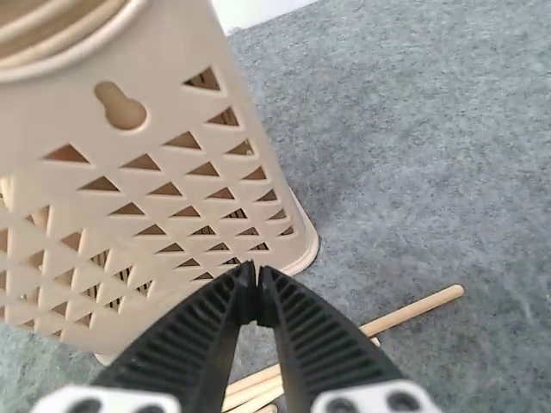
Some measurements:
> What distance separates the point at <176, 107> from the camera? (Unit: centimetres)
12.5 cm
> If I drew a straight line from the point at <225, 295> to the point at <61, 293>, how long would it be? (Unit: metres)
0.098 m
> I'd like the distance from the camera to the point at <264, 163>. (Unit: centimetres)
16.0 cm
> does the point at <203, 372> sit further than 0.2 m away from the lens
no
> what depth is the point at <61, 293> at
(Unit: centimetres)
17.1 cm
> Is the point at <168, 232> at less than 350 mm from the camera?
yes
